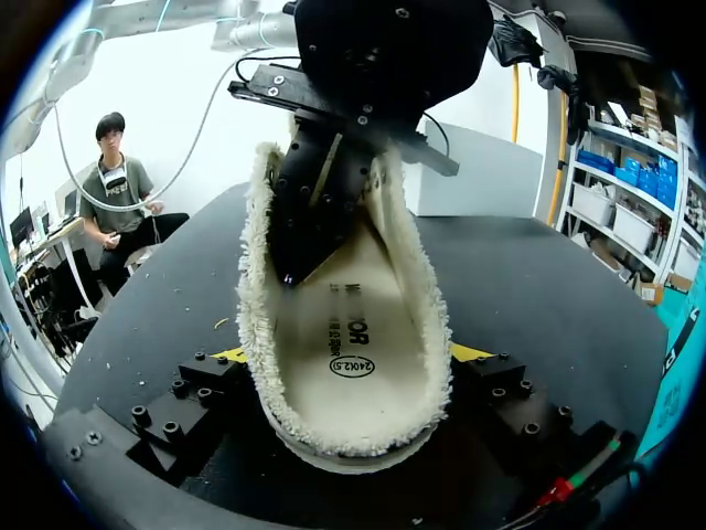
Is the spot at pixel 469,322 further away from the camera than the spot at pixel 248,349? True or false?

true

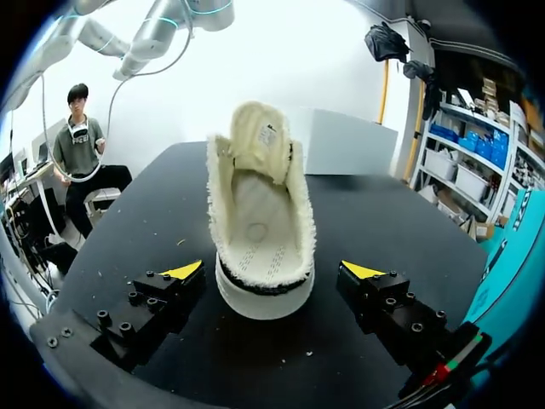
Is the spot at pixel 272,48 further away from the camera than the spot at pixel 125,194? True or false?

true

